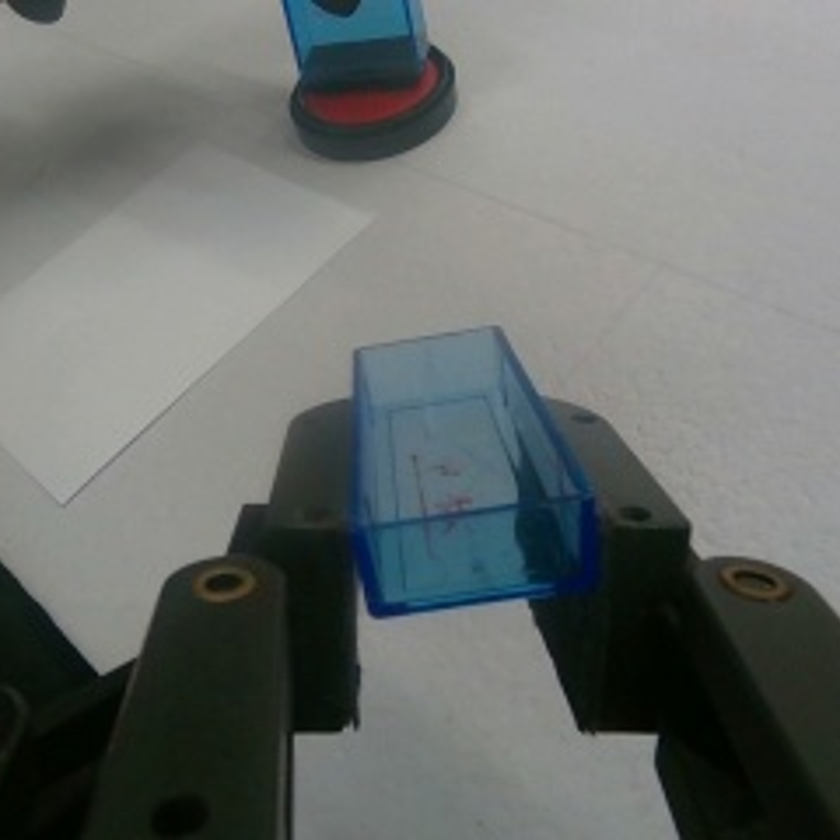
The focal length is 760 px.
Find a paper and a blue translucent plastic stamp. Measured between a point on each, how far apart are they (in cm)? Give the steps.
Paper: pixel (92, 344), depth ~ 27.2 cm
Blue translucent plastic stamp: pixel (505, 530), depth ~ 7.6 cm
Difference across the image ~ 12.0 cm
Depth difference = 27.2 - 7.6 = 19.6 cm
Total distance = sqrt(difference across the image**2 + depth difference**2) = sqrt(12.0**2 + 19.6**2) = 23.0 cm
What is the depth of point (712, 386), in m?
0.21
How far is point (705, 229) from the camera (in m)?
0.24
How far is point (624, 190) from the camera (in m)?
0.26
